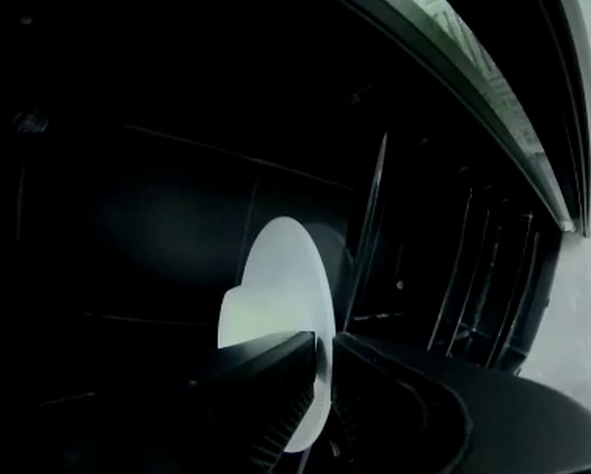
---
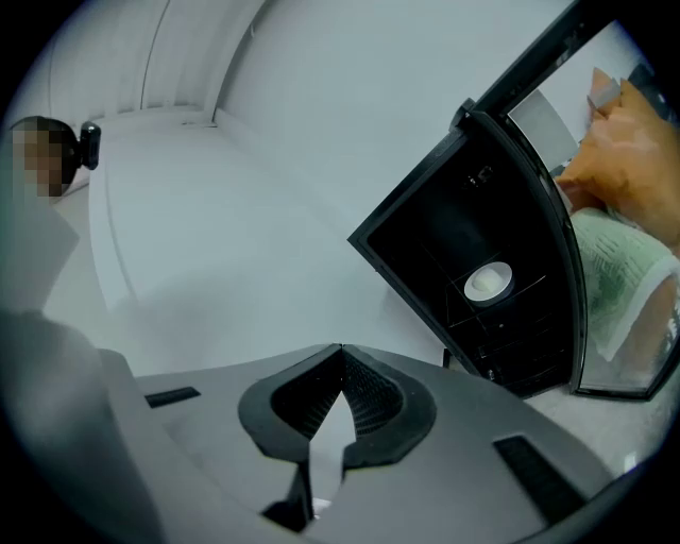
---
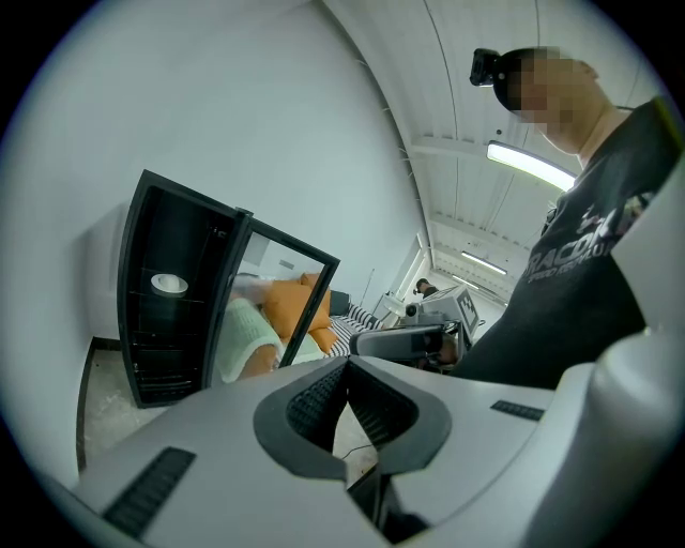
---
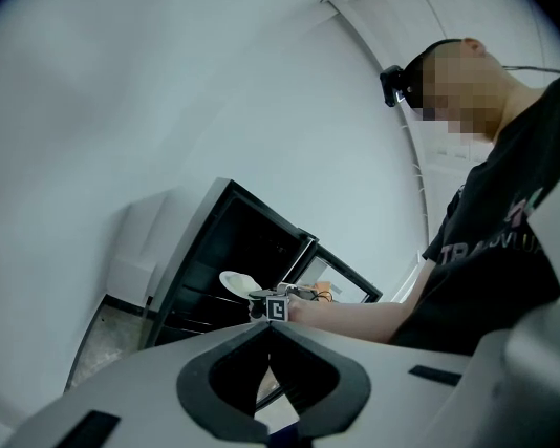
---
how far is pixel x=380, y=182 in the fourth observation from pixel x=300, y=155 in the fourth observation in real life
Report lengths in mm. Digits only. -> 993
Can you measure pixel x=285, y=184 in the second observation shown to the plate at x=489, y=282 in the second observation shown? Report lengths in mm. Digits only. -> 1222
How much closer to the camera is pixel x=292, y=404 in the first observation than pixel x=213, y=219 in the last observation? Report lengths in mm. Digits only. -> 348
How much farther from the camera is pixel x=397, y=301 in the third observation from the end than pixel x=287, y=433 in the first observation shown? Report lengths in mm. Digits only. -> 851
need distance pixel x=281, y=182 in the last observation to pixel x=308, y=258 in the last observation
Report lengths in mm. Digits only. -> 628
